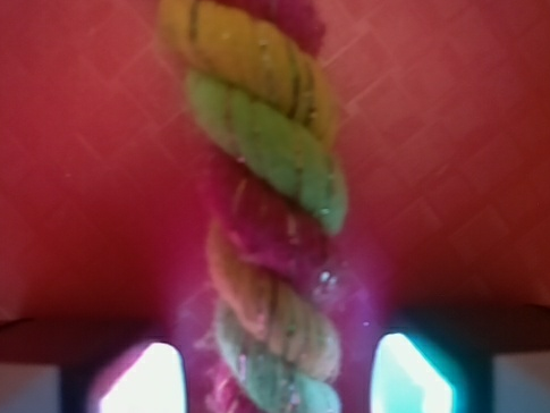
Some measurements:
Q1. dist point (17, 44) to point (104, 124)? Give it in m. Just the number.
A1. 0.018

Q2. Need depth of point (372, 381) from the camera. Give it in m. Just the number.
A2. 0.065

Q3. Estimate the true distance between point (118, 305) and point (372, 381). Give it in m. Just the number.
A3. 0.046

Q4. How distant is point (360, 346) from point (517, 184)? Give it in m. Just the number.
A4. 0.037

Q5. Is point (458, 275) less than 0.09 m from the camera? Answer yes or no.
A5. Yes.

